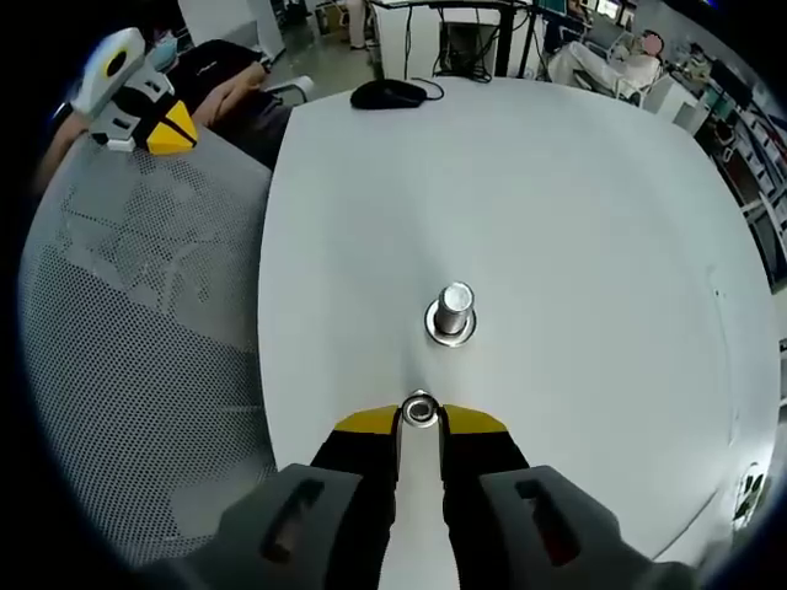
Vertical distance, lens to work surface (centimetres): 19.9
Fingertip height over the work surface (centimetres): 5.9
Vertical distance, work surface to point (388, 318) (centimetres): 0.0
